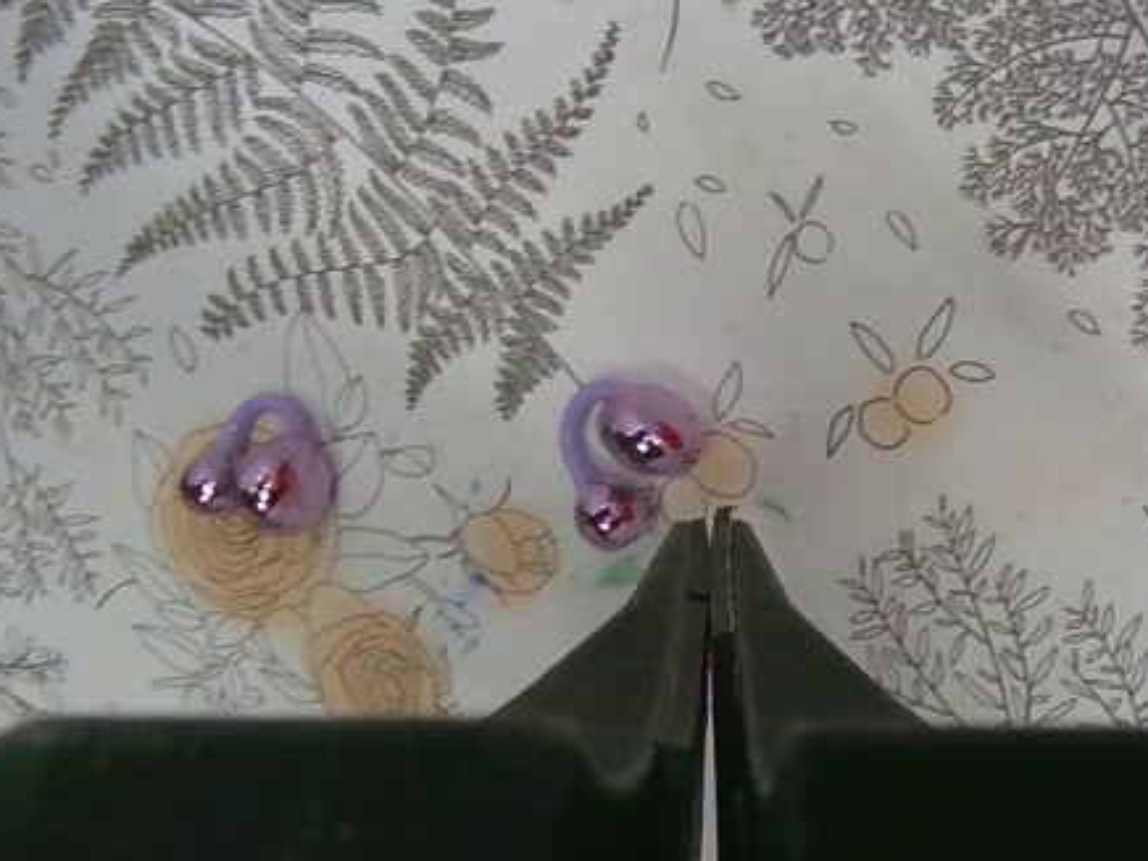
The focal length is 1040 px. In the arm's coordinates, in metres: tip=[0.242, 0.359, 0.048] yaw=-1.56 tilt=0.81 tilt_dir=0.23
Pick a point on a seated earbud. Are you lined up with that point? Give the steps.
Seated earbud: pixel (280, 480)
Spot straight below the gripper: (756, 505)
Gap right in the picture ≈ -0.085 m
Gap up in the picture ≈ 0.003 m
Picture right, in the arm's axes = (cos(yaw), sin(yaw)) = (cos(-1.56), sin(-1.56)) = (0.011, -1.000)
Picture up, in the arm's axes = (-sin(yaw), cos(yaw)) = (1.000, 0.011)
Move = gap right · picture right + gap up · picture up = -0.085 · (0.011, -1.000) + 0.003 · (1.000, 0.011) = (0.002, 0.085) m
Target = tip + move = (0.242, 0.359) + (0.002, 0.085) = (0.244, 0.444) m
Distance to move = √(0.002² + 0.085²) = 0.085 m
Lined up (within 0.02 m)? 0.085 ≥ 0.02, so no
